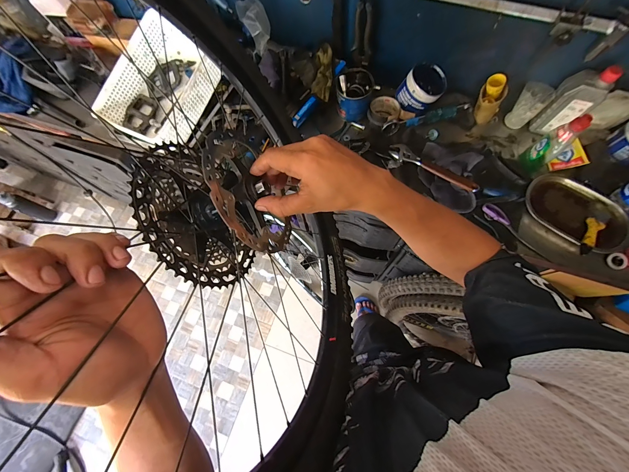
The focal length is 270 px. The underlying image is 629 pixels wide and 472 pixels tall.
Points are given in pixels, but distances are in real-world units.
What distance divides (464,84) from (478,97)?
53 millimetres

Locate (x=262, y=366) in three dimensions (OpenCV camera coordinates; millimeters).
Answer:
(-259, 648, 1343)

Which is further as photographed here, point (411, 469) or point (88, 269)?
point (411, 469)

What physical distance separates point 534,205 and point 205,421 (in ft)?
5.070

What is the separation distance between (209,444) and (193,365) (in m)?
0.354

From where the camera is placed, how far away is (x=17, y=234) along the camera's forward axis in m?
1.699

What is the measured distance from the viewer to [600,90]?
58.8cm

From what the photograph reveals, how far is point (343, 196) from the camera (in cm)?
29.6

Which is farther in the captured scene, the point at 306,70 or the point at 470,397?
the point at 306,70

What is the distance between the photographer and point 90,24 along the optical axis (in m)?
0.839

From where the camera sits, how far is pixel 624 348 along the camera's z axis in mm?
208

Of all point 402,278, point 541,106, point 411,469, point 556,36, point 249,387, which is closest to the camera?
point 411,469

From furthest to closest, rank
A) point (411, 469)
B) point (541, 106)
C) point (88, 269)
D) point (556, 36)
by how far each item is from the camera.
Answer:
point (541, 106) > point (556, 36) > point (411, 469) > point (88, 269)

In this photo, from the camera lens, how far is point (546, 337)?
0.823ft

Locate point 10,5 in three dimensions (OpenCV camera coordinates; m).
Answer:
(-1.058, -0.799, 0.936)

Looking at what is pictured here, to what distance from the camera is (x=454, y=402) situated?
0.251 metres

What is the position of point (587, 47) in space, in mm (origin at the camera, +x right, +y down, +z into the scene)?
(572, -395, 564)

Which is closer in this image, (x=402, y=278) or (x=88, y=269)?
(x=88, y=269)

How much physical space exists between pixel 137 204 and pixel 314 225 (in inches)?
15.22

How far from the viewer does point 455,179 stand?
66.6cm

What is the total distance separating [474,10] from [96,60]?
44.45 inches

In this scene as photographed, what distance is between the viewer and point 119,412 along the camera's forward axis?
0.200 metres

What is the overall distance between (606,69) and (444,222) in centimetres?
60.5
